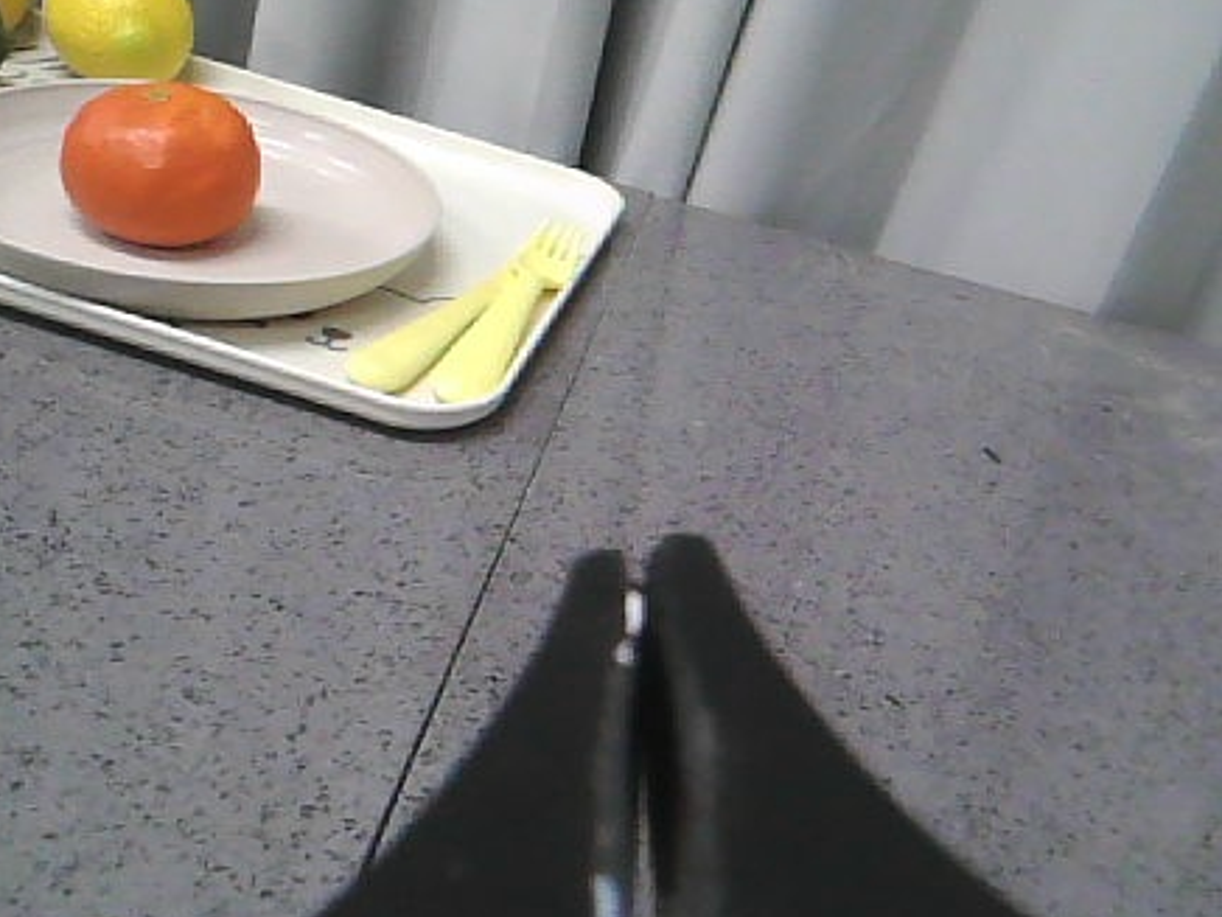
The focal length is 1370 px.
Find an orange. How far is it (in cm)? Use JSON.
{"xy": [158, 155], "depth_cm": 51.6}
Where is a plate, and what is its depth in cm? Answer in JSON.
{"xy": [346, 211], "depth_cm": 63.8}
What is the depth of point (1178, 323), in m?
0.724
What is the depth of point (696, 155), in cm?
73.5
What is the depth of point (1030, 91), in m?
0.681
